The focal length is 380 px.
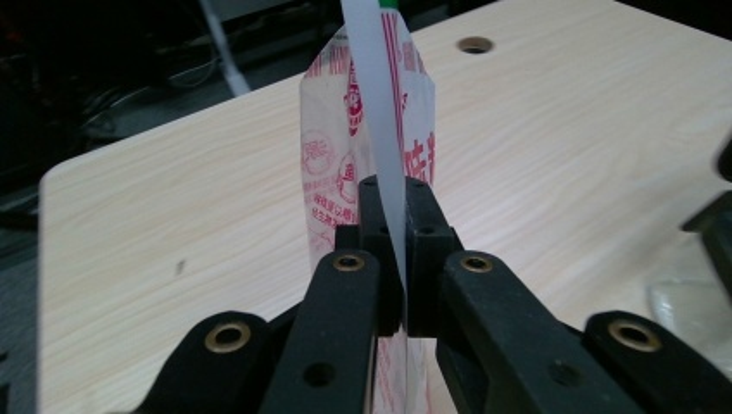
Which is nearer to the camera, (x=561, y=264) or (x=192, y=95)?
(x=561, y=264)

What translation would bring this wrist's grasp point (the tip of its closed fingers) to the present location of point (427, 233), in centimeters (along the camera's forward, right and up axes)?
(-3.0, 0.4, 0.2)

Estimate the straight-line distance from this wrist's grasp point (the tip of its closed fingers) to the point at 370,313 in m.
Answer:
0.054

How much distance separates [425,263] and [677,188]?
36.9 cm

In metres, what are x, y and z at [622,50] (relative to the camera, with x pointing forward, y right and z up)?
(0.486, 0.336, 0.205)

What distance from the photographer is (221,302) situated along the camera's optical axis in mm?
294

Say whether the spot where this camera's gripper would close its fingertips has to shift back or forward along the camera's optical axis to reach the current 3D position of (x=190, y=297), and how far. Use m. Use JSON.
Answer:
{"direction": "forward", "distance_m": 0.185}

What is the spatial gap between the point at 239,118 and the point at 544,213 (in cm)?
35.0

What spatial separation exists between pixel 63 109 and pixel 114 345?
1.615m

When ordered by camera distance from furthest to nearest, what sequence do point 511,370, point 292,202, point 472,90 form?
point 472,90 → point 292,202 → point 511,370

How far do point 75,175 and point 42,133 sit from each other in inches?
42.35

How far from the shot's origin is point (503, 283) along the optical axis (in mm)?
68

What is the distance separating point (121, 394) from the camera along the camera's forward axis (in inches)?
10.05

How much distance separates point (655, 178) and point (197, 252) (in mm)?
421

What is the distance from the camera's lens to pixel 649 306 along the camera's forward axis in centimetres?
26.8

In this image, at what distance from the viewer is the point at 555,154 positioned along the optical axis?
1.222 ft

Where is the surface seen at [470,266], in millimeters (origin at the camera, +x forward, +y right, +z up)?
(74, 21, -12)

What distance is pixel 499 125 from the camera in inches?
15.99

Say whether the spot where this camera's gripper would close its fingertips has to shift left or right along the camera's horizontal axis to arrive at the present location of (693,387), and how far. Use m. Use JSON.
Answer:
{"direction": "right", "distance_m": 0.032}

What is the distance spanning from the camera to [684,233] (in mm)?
304

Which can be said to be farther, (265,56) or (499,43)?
(265,56)

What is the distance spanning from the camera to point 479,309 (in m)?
0.061

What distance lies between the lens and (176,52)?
5.751ft

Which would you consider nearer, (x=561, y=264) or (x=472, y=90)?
(x=561, y=264)

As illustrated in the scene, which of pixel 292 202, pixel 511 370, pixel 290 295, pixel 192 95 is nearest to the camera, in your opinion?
pixel 511 370

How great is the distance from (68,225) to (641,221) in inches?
20.54

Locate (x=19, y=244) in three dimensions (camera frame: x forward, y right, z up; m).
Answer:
(1.199, -1.114, -0.119)
